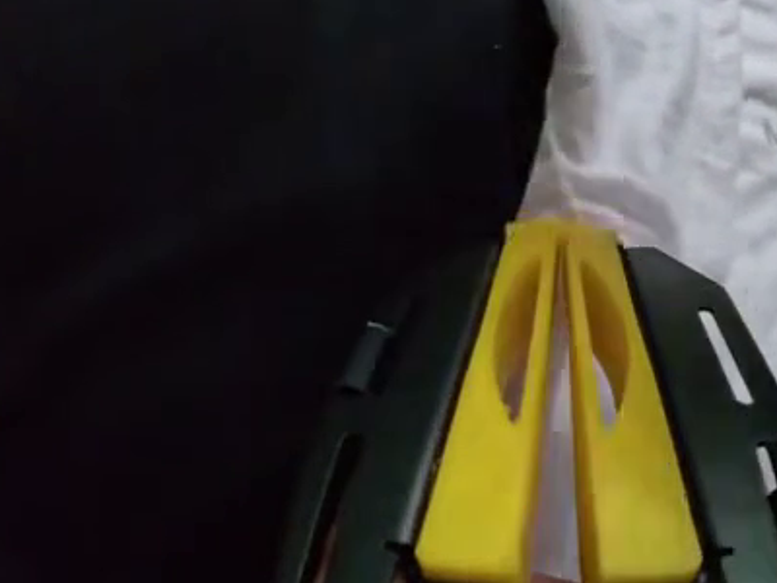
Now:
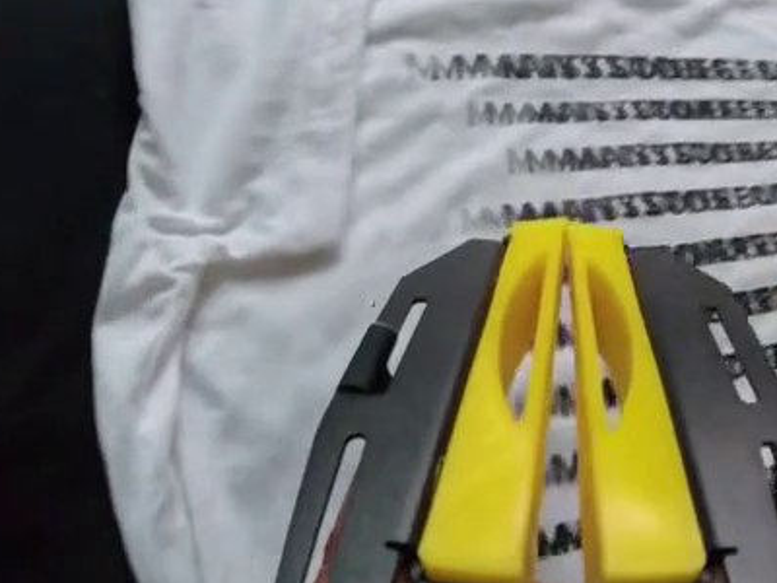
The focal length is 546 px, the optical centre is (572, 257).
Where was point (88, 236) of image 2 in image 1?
[499, 198]
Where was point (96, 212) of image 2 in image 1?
[508, 174]
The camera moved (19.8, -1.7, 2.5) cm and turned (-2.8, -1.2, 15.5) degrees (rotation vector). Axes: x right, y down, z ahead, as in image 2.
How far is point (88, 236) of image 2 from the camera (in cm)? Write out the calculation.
In image 1: (499, 198)
Lens distortion: too large to triangulate
Depth by eye ≈ 19.9 cm
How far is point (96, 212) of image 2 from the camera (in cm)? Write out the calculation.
In image 1: (508, 174)
Lens distortion: too large to triangulate
Depth by eye ≈ 20.4 cm
